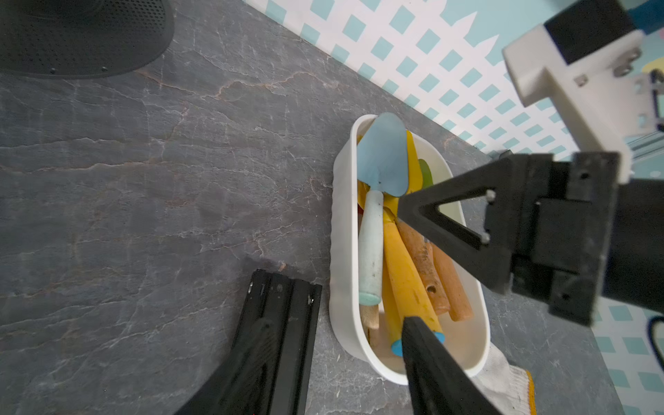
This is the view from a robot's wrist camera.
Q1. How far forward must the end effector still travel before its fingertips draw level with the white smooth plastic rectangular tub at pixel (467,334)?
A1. 8.7 cm.

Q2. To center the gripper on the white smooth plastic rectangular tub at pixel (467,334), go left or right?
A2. Right.

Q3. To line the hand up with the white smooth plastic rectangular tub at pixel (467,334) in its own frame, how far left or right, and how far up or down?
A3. 13.1 cm right, 12.8 cm down.

